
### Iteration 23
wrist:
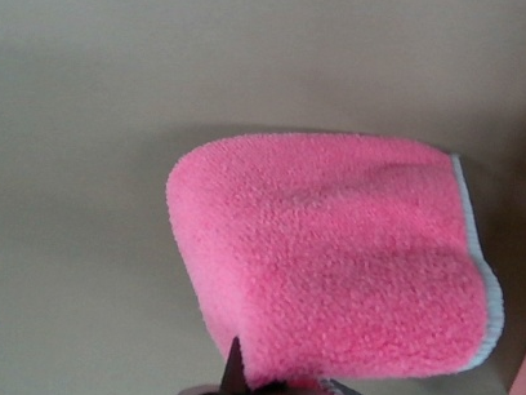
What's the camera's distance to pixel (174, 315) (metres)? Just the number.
0.319

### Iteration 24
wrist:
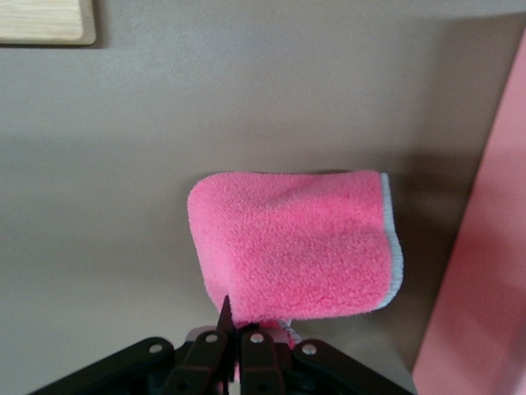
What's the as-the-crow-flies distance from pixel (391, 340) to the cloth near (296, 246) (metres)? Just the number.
0.185
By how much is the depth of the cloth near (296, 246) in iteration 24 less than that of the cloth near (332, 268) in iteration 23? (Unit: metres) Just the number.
0.027
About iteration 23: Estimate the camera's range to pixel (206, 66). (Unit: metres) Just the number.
0.261
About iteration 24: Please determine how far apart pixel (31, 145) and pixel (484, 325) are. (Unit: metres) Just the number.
0.333
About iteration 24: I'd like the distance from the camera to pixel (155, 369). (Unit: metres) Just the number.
0.103
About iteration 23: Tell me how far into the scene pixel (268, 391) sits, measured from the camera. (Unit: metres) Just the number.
0.129
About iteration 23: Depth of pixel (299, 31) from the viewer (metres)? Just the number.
0.249
